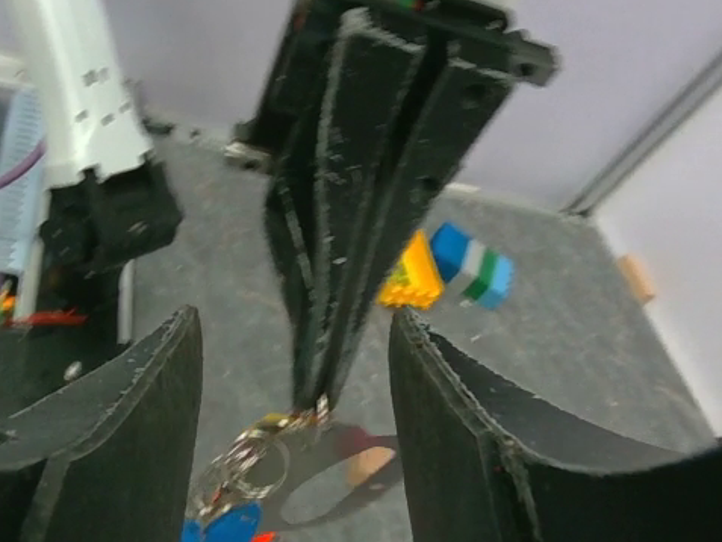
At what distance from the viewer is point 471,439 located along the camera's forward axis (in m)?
0.079

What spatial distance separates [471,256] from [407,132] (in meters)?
0.599

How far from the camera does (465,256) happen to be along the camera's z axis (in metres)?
0.773

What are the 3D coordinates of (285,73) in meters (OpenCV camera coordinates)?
(-0.023, -0.059, 0.193)

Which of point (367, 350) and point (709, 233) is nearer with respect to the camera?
point (367, 350)

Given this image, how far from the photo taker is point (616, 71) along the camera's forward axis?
88.3 cm

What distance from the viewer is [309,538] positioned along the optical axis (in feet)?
1.673

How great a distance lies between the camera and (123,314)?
548 mm

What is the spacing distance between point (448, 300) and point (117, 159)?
43.5 cm

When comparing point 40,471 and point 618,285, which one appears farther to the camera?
point 618,285

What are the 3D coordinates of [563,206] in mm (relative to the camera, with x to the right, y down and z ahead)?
(324, -105, 1083)

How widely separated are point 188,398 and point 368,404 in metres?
0.505

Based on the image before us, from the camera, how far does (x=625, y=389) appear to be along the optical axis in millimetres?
811

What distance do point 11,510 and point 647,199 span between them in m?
1.050

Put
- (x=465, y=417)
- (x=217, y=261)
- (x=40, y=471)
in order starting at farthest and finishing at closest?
(x=217, y=261) → (x=465, y=417) → (x=40, y=471)

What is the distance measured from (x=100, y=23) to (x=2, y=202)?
0.223 m

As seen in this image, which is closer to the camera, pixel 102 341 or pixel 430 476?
pixel 430 476

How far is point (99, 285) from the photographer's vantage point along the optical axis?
0.508 m

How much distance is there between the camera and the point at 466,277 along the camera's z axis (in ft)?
2.505

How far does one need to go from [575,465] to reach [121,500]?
0.052 metres

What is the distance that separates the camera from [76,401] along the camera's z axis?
8.8 cm

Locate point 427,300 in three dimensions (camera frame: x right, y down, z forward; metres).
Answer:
(0.070, 0.031, 0.718)

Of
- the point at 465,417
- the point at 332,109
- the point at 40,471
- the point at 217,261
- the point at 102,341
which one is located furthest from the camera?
the point at 217,261
